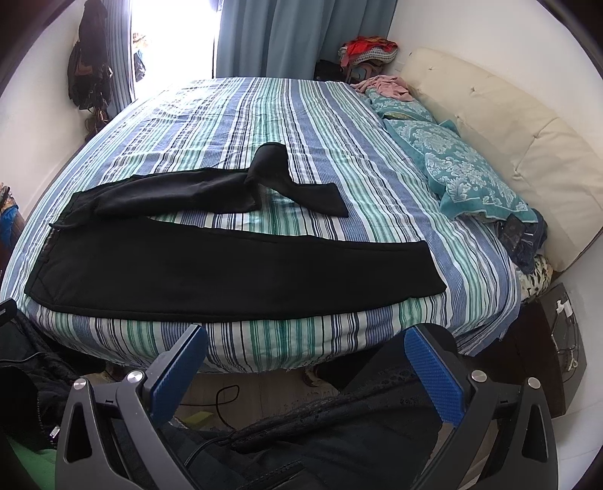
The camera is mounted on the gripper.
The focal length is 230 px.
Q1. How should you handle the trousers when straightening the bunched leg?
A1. Pinch the fabric gently and pull it flat.

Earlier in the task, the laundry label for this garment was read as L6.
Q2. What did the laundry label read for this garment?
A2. The laundry label read L6.

Q3. How far away does pixel 351,204 sit from the point where this was shot in m?
A3. 0.513 metres

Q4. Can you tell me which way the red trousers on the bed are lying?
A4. The trousers on the bed are black, not red, and they lie sideways across it with the waist towards the left.

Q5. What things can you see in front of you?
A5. I can see a bed with a sheet, trousers, pillows, a headboard, curtains, a pile of clothes, hanging items and my gripper's jaws.

